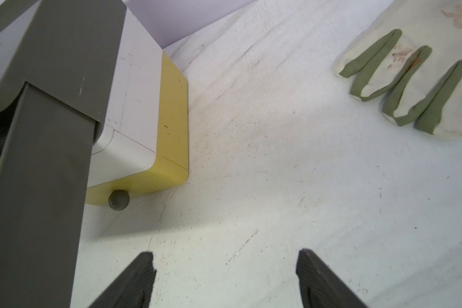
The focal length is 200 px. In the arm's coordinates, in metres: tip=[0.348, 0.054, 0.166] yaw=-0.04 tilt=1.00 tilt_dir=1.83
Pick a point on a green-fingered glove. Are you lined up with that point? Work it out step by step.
Green-fingered glove: pixel (434, 51)
Going straight down, the gripper lands at: (283, 260)
Error right in the picture ≈ 0.191 m
Error up in the picture ≈ 0.192 m
Picture right, in the arm's axes = (cos(yaw), sin(yaw)) = (cos(-0.04), sin(-0.04)) = (0.999, -0.040)
Picture up, in the arm's axes = (-sin(yaw), cos(yaw)) = (0.040, 0.999)
Move = error right × picture right + error up × picture up = 0.191 × (0.999, -0.040) + 0.192 × (0.040, 0.999) = (0.198, 0.184) m
New position = tip + move = (0.348, 0.054) + (0.198, 0.184) = (0.546, 0.238) m
Length of the move = √(0.198² + 0.184²) = 0.270 m
Lined up (within 0.02 m)? 0.270 ≥ 0.02, so no
